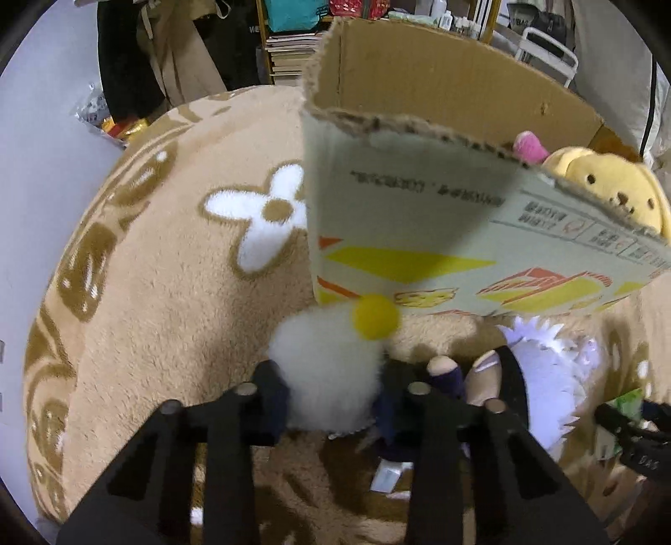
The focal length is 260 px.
Does this frame include the white fluffy plush toy? Answer yes or no. yes
Give the depth of point (327, 415) relative to the camera. 8.9 centimetres
Does the yellow ball appear closer to the camera than point (230, 365) in this picture? Answer yes or no. Answer 'can't see it' if you can't see it. yes
